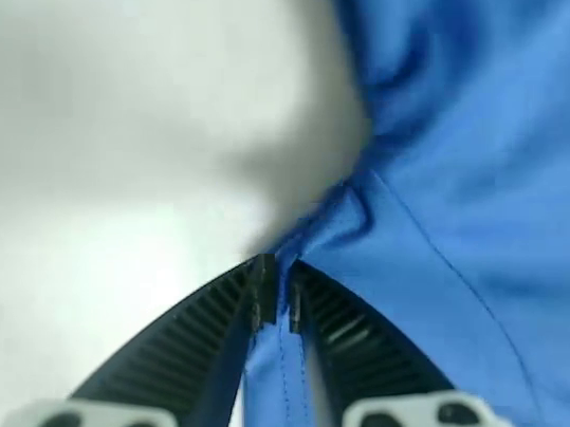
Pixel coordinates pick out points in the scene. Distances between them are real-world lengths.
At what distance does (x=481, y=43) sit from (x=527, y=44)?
1.3 centimetres

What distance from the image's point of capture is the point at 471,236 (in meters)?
0.150

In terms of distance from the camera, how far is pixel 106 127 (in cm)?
13.3

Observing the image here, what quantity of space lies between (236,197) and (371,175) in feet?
0.134

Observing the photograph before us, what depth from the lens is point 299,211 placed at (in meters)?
0.146

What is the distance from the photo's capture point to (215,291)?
0.114 metres

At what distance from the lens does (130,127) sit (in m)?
0.134

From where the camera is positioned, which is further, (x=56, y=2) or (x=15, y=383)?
(x=15, y=383)

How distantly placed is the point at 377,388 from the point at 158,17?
0.346 ft

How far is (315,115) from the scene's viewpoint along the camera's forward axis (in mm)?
138

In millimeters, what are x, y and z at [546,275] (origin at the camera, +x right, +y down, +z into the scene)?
(87, 21, 157)

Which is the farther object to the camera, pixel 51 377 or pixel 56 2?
pixel 51 377

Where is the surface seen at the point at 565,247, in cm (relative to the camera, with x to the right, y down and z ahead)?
(9.1, 1.1, 15.3)

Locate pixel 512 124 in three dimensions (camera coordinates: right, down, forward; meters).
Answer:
(0.067, -0.026, 0.138)

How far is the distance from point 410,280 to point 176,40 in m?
0.101

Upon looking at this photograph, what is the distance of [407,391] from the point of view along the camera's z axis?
8.4 cm

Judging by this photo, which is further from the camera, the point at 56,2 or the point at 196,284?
the point at 196,284

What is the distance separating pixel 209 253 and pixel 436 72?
0.279ft

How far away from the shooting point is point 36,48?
0.413 ft

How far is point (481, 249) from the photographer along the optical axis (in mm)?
152

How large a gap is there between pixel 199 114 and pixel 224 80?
0.039 feet
